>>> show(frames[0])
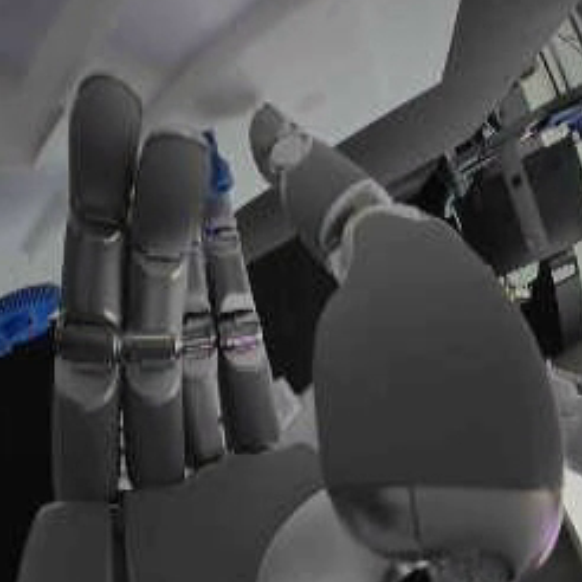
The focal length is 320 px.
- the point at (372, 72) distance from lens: 142mm
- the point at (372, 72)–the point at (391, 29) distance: 29mm
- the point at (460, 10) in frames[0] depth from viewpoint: 123mm
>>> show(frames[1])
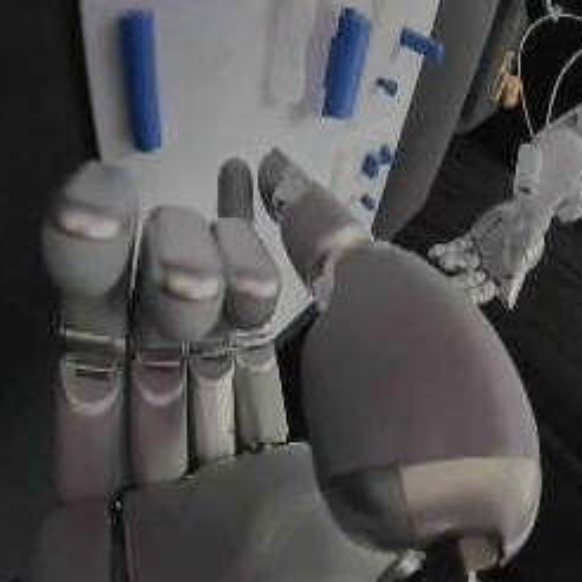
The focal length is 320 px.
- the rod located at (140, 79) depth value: 107mm
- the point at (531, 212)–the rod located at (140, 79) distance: 433mm
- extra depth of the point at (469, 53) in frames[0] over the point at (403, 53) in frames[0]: 38mm
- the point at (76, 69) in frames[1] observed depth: 101mm
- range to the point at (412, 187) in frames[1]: 617mm
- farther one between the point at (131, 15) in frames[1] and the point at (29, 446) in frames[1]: the point at (29, 446) in frames[1]
